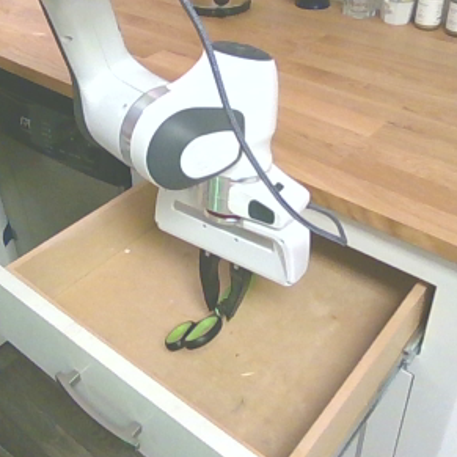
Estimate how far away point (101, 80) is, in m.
0.613
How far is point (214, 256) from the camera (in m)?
0.732
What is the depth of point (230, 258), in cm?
71.7
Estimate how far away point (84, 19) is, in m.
0.562
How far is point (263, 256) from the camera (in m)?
0.675
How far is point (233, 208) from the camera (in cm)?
64.8
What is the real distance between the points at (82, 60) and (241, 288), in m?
0.336
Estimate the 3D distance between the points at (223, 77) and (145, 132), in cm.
9.5
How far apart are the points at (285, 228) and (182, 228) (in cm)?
14.8
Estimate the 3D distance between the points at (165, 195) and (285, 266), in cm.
17.2
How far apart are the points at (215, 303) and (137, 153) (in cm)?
29.2
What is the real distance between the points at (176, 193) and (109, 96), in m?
0.170
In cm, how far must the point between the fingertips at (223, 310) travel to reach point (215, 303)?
1.4
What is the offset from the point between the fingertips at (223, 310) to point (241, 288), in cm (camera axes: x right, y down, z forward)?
2.0, -3.7, -3.8
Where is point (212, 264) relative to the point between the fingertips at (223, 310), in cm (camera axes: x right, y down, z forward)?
-1.4, -6.5, -3.5
